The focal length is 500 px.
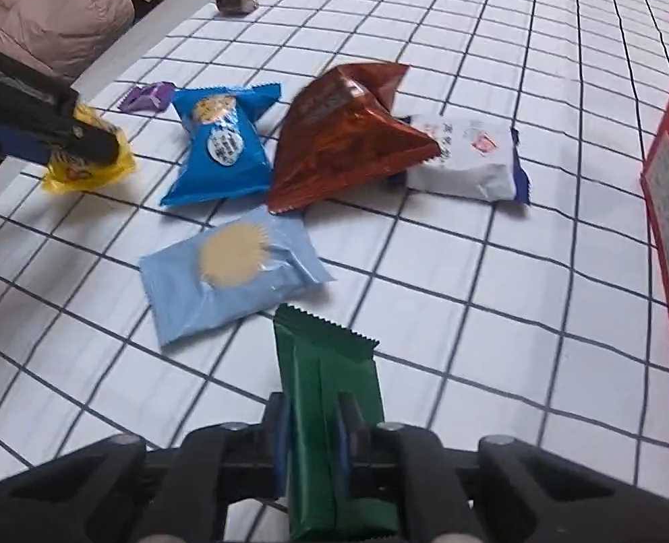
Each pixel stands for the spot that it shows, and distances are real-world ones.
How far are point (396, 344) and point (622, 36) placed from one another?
1.350 ft

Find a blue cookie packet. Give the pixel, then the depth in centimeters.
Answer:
(222,152), 26.2 centimeters

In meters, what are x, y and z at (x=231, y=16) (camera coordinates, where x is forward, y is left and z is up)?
(0.426, 0.095, 0.243)

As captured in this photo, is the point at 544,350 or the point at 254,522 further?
the point at 544,350

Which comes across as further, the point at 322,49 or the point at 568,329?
the point at 322,49

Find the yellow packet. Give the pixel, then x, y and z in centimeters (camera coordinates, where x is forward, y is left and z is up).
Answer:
[90, 169], at (24.7, 13.2, 5.7)

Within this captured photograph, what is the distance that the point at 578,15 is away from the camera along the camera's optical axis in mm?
418

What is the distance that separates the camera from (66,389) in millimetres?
210

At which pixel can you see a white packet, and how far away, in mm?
(468, 159), 262 mm

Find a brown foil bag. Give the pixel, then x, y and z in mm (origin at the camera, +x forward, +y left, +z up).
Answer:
(343, 132), at (245, -5, 70)

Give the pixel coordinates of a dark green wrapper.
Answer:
[333,422]

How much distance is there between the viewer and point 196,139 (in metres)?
0.26

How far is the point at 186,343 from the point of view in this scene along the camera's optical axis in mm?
223

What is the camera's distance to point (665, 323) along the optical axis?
21.4cm

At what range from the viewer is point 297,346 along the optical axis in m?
0.14

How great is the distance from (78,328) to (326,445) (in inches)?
6.56

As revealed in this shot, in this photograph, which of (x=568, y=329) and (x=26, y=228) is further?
(x=26, y=228)

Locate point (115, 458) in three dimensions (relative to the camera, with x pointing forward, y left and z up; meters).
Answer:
(0.080, 0.039, -0.033)

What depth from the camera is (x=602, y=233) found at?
251 millimetres

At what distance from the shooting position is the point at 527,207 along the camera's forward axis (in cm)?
26.3

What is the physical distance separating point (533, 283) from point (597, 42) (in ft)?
0.99

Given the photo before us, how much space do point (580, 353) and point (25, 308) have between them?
0.29 meters

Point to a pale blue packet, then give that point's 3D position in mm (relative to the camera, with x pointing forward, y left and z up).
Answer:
(232, 267), at (226, 46, 2)
